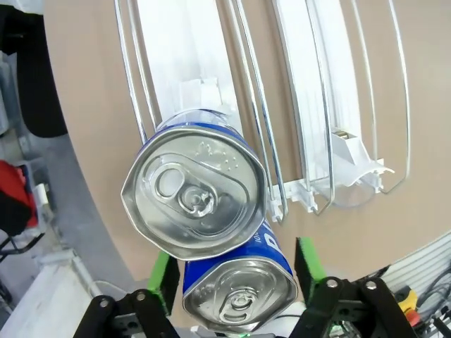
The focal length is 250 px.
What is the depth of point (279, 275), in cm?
10.4
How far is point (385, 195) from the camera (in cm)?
26.6
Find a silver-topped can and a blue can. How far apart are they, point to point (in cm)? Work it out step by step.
Silver-topped can: pixel (193, 195), depth ~ 8.9 cm
Blue can: pixel (235, 290), depth ~ 10.3 cm
Difference across the image ~ 4.5 cm
Depth difference = 10.3 - 8.9 = 1.4 cm
Total distance = sqrt(difference across the image**2 + depth difference**2) = sqrt(4.5**2 + 1.4**2) = 4.7 cm
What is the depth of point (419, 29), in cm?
19.9
